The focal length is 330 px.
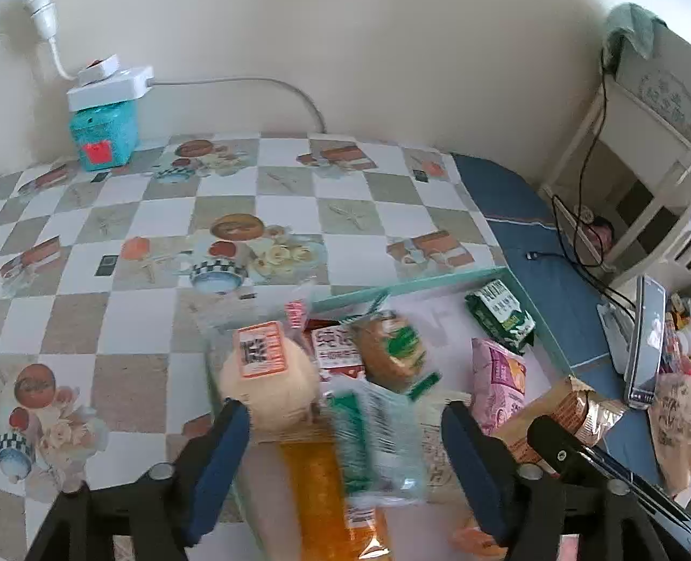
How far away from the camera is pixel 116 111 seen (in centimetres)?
29.0

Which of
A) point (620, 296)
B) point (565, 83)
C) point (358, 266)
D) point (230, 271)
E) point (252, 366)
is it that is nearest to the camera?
point (252, 366)

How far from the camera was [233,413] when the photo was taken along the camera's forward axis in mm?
97

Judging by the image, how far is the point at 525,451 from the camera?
140 millimetres

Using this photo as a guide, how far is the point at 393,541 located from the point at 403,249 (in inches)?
10.44

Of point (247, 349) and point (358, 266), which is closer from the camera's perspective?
point (247, 349)

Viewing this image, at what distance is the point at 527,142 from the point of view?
0.513 metres

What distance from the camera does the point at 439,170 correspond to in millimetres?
455

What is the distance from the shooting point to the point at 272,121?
43.1 cm

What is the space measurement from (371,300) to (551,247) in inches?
13.20

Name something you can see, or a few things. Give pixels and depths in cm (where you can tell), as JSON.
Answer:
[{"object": "checkered food-print tablecloth", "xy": [140, 231], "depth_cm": 28.5}, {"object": "blurred green packet", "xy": [378, 446], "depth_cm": 15.2}, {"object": "plain cream wall", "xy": [345, 32]}]

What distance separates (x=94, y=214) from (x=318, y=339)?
11.63 inches

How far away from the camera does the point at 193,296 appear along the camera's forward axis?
9.99 inches

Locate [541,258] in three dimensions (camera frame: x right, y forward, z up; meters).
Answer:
(0.267, 0.396, 0.037)

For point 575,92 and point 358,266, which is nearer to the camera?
point 358,266

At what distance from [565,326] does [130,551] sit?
469 millimetres

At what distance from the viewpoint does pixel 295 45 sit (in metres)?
0.347

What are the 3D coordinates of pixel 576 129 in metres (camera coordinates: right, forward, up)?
(0.446, 0.484, 0.312)
